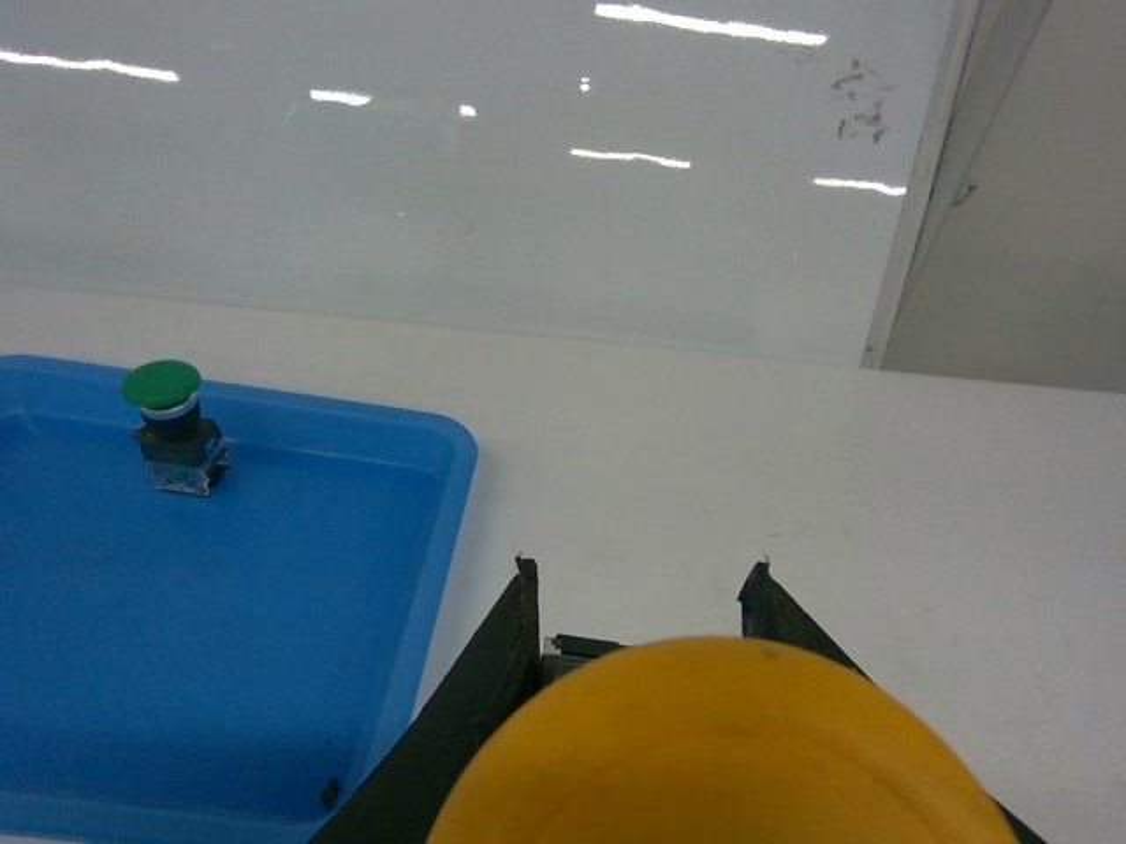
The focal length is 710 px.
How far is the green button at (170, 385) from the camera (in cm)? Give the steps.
Real span ≈ 3.8 cm
Opposite edges: (124, 385), (199, 385)
Span in the image = 199 − 124 = 75 px
Distance = focal length × real span / span in the image = 710 × 3.8 / 75 = 36.0 cm
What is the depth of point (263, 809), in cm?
29.3
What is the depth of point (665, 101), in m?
0.54
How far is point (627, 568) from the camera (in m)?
0.42
